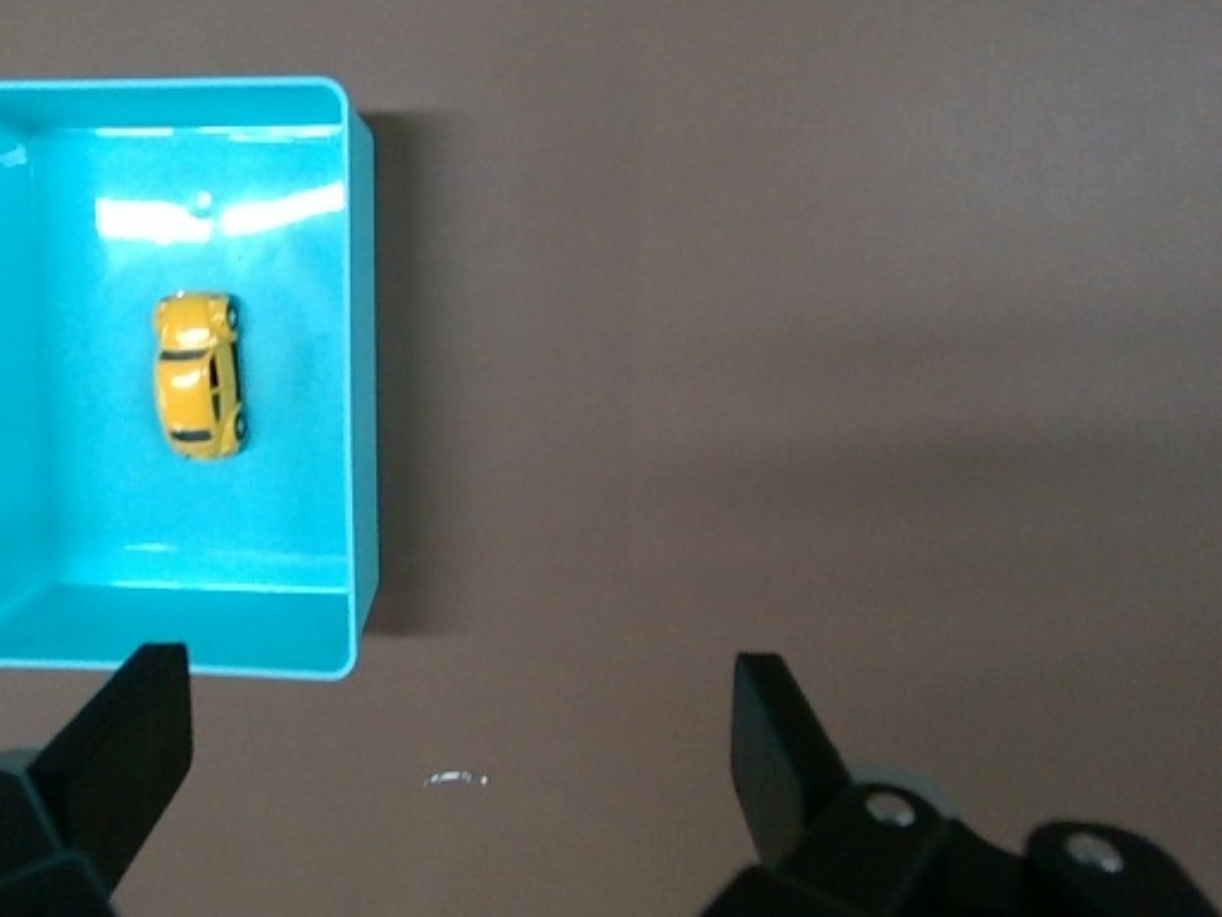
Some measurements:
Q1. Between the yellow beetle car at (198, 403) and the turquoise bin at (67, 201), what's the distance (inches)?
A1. 6.3 in.

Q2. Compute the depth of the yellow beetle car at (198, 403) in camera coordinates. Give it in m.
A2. 0.560 m.

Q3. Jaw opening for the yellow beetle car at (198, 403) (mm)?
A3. 47 mm.

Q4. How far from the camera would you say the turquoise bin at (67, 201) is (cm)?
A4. 58.6 cm.

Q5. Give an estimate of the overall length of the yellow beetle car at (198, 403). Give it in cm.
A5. 10.4 cm.

